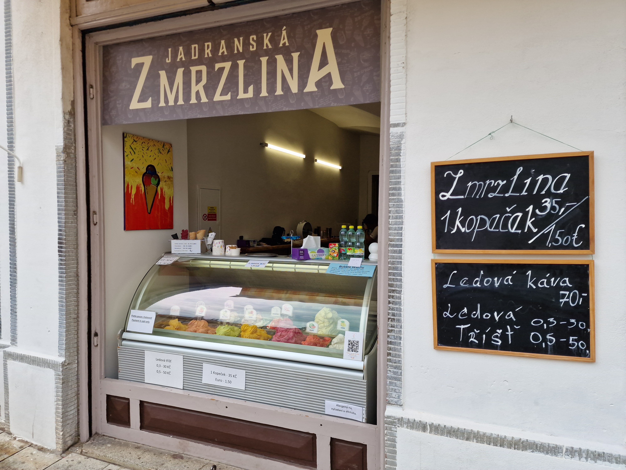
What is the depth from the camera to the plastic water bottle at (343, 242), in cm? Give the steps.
Edge pixels: (344, 225), (343, 260)
True span parallel to the image plane ≈ 22.8 cm
Span in the image = √((344 − 343)² + (260 − 225)²) = 35 px
Focal length ≈ 420 px
Distance = focal length × true span / span in the image = 420 × 22.8 / 35 = 273.6 cm
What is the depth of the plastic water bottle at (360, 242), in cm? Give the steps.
Edge pixels: (361, 225), (359, 257)
True span parallel to the image plane ≈ 20.7 cm
Span in the image = √((361 − 359)² + (257 − 225)²) = 32 px
Distance = focal length × true span / span in the image = 420 × 20.7 / 32 = 271.7 cm
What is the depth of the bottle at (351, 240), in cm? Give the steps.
Edge pixels: (350, 225), (349, 259)
True span parallel to the image plane ≈ 22.4 cm
Span in the image = √((350 − 349)² + (259 − 225)²) = 34 px
Distance = focal length × true span / span in the image = 420 × 22.4 / 34 = 276.7 cm
